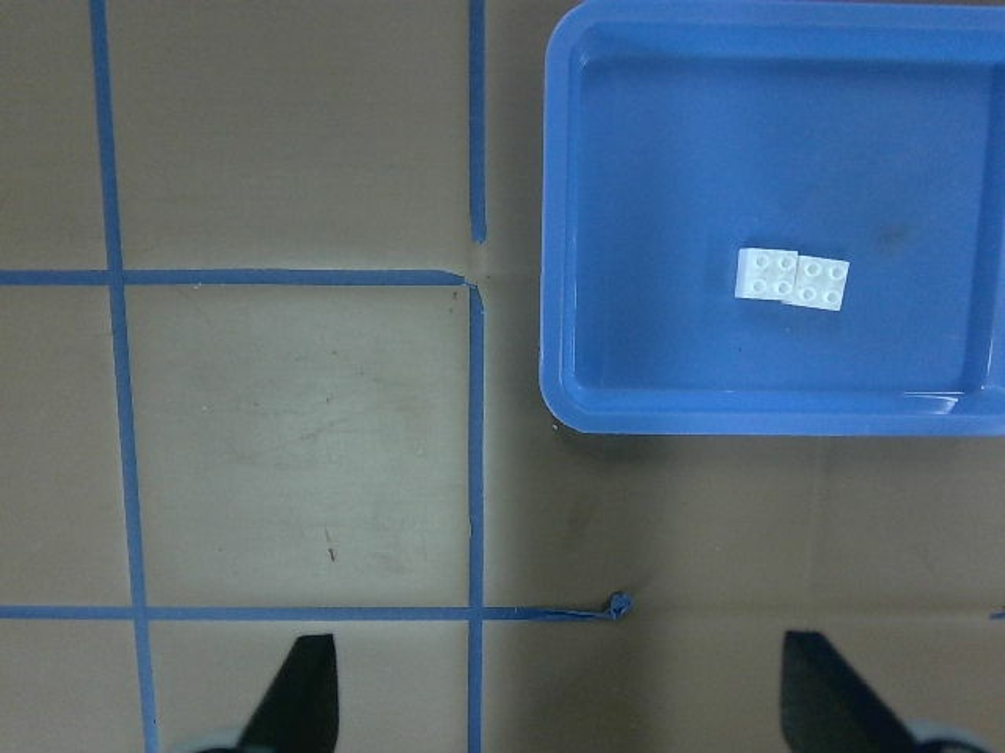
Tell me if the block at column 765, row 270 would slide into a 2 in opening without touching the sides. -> Yes
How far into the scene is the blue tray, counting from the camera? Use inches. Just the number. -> 18.7
